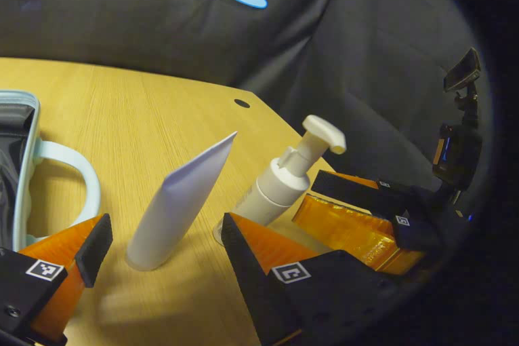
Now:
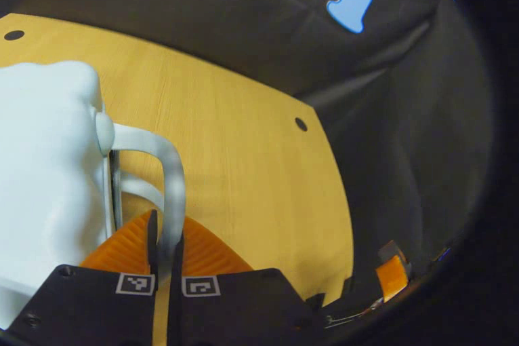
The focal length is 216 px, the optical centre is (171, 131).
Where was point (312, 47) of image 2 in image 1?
[226, 32]
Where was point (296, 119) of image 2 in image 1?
[235, 100]
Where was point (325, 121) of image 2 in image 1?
[269, 101]
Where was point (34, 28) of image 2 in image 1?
out of view
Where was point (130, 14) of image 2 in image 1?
[57, 39]
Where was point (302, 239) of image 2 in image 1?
hidden
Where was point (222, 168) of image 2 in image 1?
[167, 142]
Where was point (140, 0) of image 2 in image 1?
[64, 24]
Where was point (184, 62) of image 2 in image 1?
[113, 74]
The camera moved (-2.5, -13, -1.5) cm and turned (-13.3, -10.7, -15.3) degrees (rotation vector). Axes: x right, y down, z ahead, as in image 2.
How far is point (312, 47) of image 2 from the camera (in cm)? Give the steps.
In image 1: (226, 32)
Lens distortion: too large to triangulate
Estimated depth ≈ 47.0 cm
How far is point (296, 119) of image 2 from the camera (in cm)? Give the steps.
In image 1: (235, 100)
Lens distortion: too large to triangulate
Estimated depth ≈ 59.7 cm
